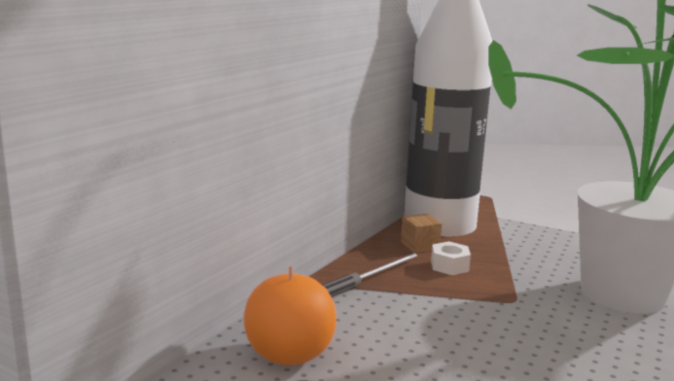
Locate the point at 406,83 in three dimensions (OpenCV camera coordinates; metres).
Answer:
(0.069, -0.108, 0.704)

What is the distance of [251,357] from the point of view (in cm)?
49.1

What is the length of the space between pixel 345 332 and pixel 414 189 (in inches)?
8.98

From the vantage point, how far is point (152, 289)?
1.467ft

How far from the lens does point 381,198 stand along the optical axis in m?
0.709

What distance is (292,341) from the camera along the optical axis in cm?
45.5

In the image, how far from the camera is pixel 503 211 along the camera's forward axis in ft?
9.326

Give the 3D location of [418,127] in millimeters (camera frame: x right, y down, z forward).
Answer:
(81, -62, 695)

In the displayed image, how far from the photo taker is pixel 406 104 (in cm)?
71.4

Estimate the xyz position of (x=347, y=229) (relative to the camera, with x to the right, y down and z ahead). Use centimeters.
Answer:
(1.0, 3.7, 66.0)

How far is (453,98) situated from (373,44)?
9.6cm

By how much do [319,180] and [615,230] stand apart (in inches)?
9.39

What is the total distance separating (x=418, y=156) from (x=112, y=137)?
373 millimetres

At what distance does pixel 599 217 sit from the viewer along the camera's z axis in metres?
0.558

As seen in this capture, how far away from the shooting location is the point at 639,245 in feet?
1.795

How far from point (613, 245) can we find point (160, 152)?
0.356 m

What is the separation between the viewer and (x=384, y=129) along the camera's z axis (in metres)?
0.684
